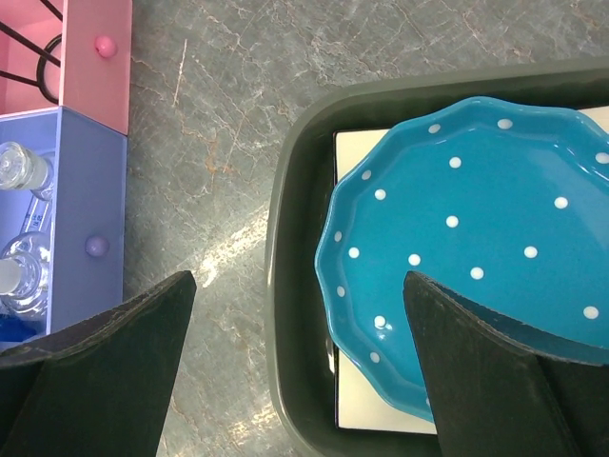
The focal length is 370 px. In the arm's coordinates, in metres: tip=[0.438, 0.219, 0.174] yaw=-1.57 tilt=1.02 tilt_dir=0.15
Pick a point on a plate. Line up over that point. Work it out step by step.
Plate: at (476, 238)
Where the gripper would land: (336, 280)
Gap right in the picture ~ 0.088 m
Gap up in the picture ~ 0.025 m
Picture right, in the arm's axes = (cos(yaw), sin(yaw)) = (cos(-1.57), sin(-1.57)) = (0.001, -1.000)
Picture up, in the arm's axes = (-sin(yaw), cos(yaw)) = (1.000, 0.001)
Move = gap right * picture right + gap up * picture up = 0.088 * (0.001, -1.000) + 0.025 * (1.000, 0.001) = (0.025, -0.088) m
New position = tip + move = (0.438, 0.219) + (0.025, -0.088) = (0.463, 0.131) m
Distance to move = sqrt(0.025**2 + (-0.088)**2) = 0.091 m
Lined up already (within 0.02 m)? 0.091 >= 0.02, so no
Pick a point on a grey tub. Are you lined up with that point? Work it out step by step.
Grey tub: at (290, 314)
Where the gripper would land: (336, 280)
Gap right in the picture ~ -0.036 m
Gap up in the picture ~ -0.025 m
Picture right, in the arm's axes = (cos(yaw), sin(yaw)) = (cos(-1.57), sin(-1.57)) = (0.001, -1.000)
Picture up, in the arm's axes = (-sin(yaw), cos(yaw)) = (1.000, 0.001)
Move = gap right * picture right + gap up * picture up = -0.036 * (0.001, -1.000) + (-0.025) * (1.000, 0.001) = (-0.025, 0.036) m
New position = tip + move = (0.438, 0.219) + (-0.025, 0.036) = (0.413, 0.255) m
Distance to move = sqrt((-0.025)**2 + 0.036**2) = 0.044 m
Lined up (within 0.02 m)? 0.044 >= 0.02, so no
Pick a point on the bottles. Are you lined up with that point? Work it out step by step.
Bottles: at (21, 171)
Where the gripper would land: (336, 280)
Gap right in the picture ~ -0.238 m
Gap up in the picture ~ 0.083 m
Picture right, in the arm's axes = (cos(yaw), sin(yaw)) = (cos(-1.57), sin(-1.57)) = (0.001, -1.000)
Picture up, in the arm's axes = (-sin(yaw), cos(yaw)) = (1.000, 0.001)
Move = gap right * picture right + gap up * picture up = -0.238 * (0.001, -1.000) + 0.083 * (1.000, 0.001) = (0.083, 0.238) m
New position = tip + move = (0.438, 0.219) + (0.083, 0.238) = (0.521, 0.457) m
Distance to move = sqrt(0.083**2 + 0.238**2) = 0.252 m
Lined up (within 0.02 m)? 0.252 >= 0.02, so no
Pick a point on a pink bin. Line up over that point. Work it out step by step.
Pink bin: at (95, 57)
Where the gripper would land: (336, 280)
Gap right in the picture ~ -0.220 m
Gap up in the picture ~ 0.202 m
Picture right, in the arm's axes = (cos(yaw), sin(yaw)) = (cos(-1.57), sin(-1.57)) = (0.001, -1.000)
Picture up, in the arm's axes = (-sin(yaw), cos(yaw)) = (1.000, 0.001)
Move = gap right * picture right + gap up * picture up = -0.220 * (0.001, -1.000) + 0.202 * (1.000, 0.001) = (0.202, 0.220) m
New position = tip + move = (0.438, 0.219) + (0.202, 0.220) = (0.640, 0.439) m
Distance to move = sqrt(0.202**2 + 0.220**2) = 0.299 m
Lined up already (within 0.02 m)? 0.299 >= 0.02, so no
